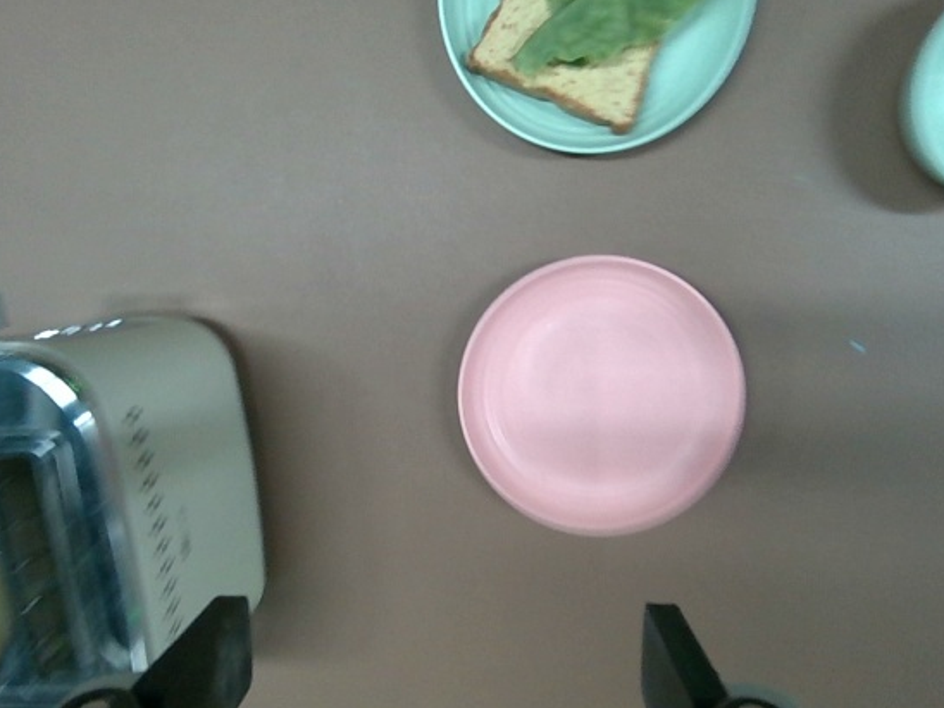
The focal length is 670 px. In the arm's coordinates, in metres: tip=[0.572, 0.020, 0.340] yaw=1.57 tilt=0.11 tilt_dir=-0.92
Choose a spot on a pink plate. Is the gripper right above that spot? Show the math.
Pink plate: at (602, 393)
Spot straight below the gripper: (517, 399)
Offset right in the picture ≈ 0.063 m
Offset up in the picture ≈ 0.003 m
Picture right, in the arm's axes = (cos(yaw), sin(yaw)) = (cos(1.57), sin(1.57)) = (0.001, 1.000)
Picture up, in the arm's axes = (-sin(yaw), cos(yaw)) = (-1.000, 0.001)
Move = offset right * picture right + offset up * picture up = 0.063 * (0.001, 1.000) + 0.003 * (-1.000, 0.001) = (-0.003, 0.063) m
Goal = tip + move = (0.572, 0.020) + (-0.003, 0.063) = (0.569, 0.083) m
Length of the move = sqrt((-0.003)^2 + 0.063^2) = 0.063 m
Lined up (within 0.02 m)? 0.063 >= 0.02, so no
